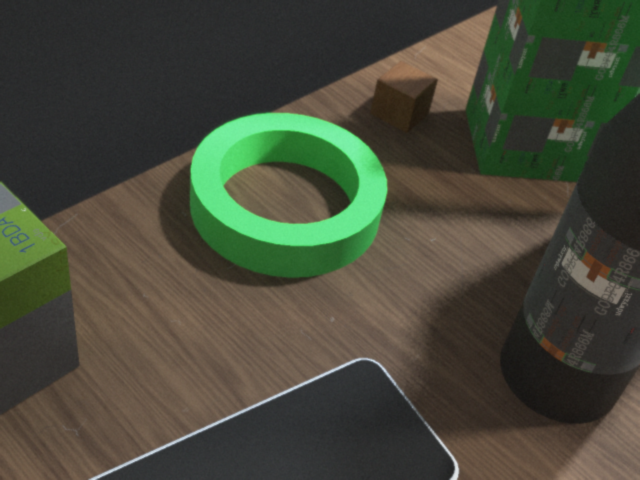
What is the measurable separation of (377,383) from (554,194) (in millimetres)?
193

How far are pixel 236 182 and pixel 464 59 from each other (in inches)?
8.38

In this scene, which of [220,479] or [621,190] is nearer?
[621,190]

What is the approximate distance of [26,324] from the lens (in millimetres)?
358

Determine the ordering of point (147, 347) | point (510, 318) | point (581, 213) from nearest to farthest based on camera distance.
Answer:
point (581, 213), point (147, 347), point (510, 318)

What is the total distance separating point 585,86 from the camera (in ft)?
1.610

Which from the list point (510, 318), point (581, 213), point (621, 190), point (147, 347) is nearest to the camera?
point (621, 190)

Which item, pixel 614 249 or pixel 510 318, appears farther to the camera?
pixel 510 318

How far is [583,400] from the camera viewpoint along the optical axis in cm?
40.3

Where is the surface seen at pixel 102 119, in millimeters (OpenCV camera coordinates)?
(-395, -219, 1606)

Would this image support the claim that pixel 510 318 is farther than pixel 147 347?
Yes

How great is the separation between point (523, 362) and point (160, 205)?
21.0cm

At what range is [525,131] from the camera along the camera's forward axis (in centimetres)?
51.2

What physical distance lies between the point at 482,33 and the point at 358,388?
0.344 m

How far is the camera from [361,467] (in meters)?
0.377

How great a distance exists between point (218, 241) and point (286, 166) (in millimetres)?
82

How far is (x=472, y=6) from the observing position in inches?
80.99

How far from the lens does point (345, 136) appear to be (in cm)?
50.7

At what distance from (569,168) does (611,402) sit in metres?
0.171

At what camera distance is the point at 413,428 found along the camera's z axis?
394 millimetres

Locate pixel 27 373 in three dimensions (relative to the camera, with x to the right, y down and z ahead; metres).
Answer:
(-0.125, 0.057, 0.378)

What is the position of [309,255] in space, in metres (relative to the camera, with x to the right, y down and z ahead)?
(-0.005, 0.008, 0.448)

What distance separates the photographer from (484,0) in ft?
6.836
